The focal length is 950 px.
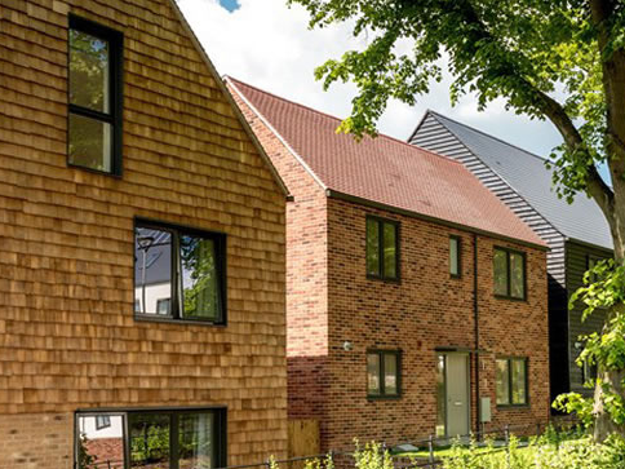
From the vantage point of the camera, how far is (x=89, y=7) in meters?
14.2

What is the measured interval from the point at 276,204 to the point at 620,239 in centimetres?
644

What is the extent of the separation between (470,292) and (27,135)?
14.9 metres

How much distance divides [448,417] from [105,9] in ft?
46.6

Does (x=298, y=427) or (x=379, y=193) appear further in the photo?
(x=379, y=193)

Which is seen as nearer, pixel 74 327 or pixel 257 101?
pixel 74 327

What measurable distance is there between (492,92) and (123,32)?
18.5ft

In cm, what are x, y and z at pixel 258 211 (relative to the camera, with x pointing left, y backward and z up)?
(91, -1647, 40)

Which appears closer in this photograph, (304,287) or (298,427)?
(298,427)

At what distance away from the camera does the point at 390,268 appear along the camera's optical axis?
22.7 meters

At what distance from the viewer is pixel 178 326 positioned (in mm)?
14829

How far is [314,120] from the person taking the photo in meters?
25.7

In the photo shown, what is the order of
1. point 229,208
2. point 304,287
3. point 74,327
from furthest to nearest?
point 304,287 → point 229,208 → point 74,327

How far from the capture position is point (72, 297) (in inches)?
526

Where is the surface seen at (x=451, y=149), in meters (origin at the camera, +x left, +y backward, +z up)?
(-4.77, -32.42, 2.93)

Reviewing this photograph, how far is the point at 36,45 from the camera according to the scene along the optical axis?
1337cm

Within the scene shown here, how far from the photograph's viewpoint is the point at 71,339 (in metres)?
13.3

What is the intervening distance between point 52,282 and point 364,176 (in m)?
11.7

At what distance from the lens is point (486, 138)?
34.1 meters

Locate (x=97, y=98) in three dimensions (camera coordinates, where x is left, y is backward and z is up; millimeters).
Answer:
(3179, -14303, 2013)

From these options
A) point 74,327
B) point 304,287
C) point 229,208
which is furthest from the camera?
point 304,287

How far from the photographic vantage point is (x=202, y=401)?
15.1 metres

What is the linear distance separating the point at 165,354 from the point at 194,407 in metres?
1.09
